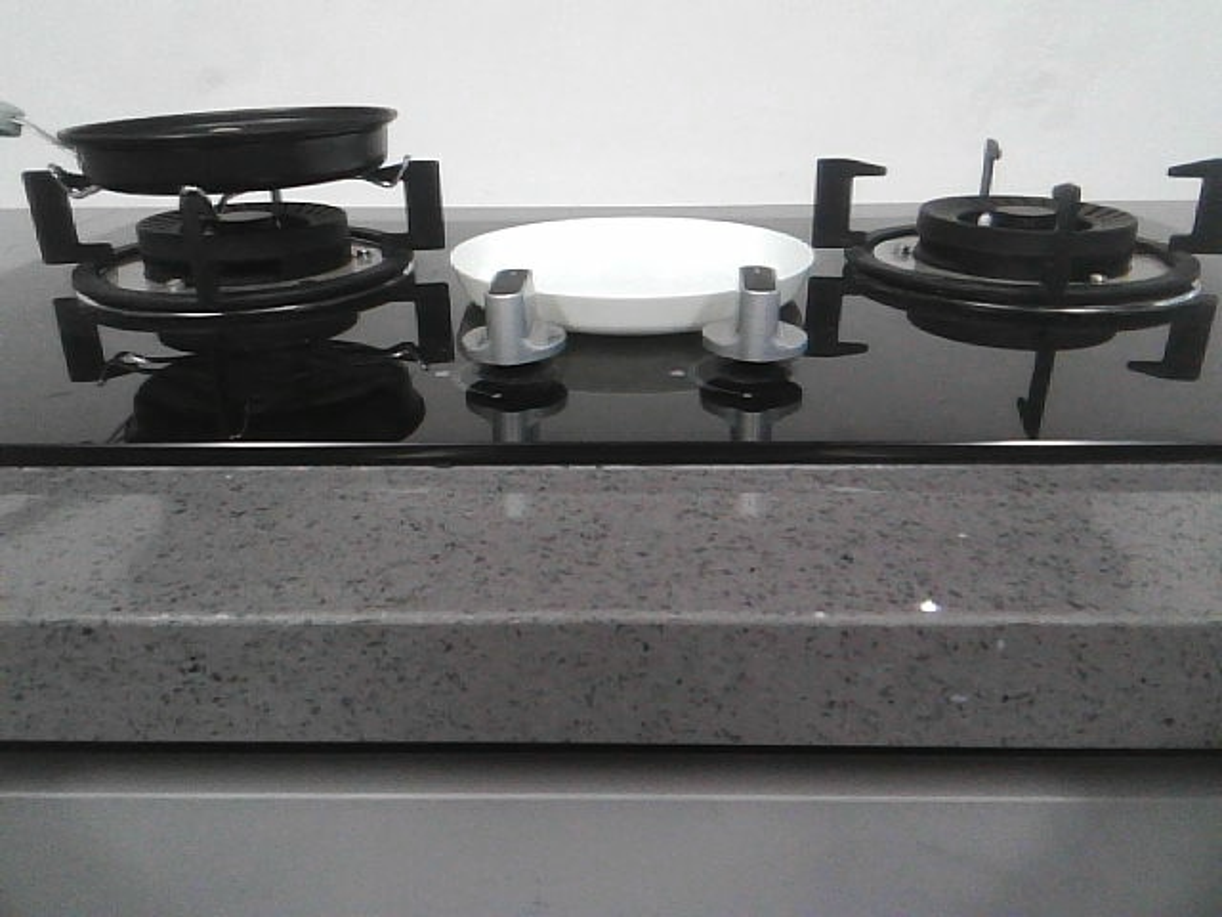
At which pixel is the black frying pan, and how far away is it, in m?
(268, 149), 0.432 m
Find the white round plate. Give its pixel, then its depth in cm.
(575, 260), 55.8 cm
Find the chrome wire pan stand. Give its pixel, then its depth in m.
(75, 182), 0.503 m
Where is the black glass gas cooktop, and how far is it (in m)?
(514, 392), 0.360 m
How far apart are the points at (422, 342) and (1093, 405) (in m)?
0.614
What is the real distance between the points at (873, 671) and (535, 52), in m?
0.646
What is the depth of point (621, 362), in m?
0.411
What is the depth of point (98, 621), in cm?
23.7
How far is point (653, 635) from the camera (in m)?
0.234
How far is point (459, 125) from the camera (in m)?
0.767
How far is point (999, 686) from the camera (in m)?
0.238
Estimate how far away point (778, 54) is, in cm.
74.2
